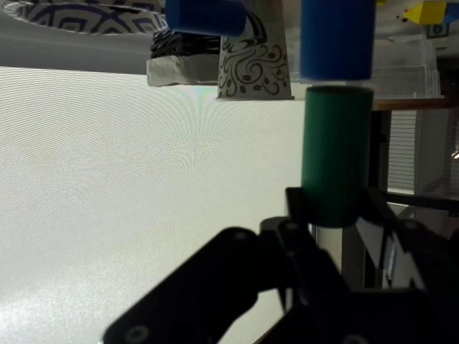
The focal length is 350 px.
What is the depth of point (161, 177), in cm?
76.1
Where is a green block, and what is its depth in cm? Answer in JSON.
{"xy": [337, 148], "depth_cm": 14.2}
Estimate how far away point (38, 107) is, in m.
0.57
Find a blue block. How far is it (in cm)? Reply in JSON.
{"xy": [337, 40], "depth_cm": 13.3}
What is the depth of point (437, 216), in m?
1.34
